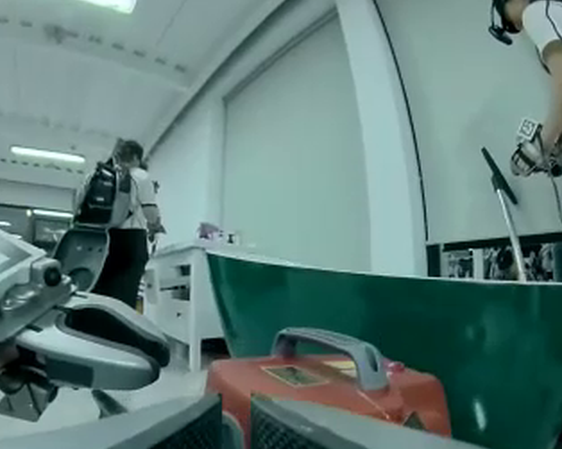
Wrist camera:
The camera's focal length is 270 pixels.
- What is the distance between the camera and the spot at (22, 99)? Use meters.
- 2.44 meters
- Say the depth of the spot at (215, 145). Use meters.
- 2.62 meters
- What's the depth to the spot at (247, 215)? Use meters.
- 2.20 meters
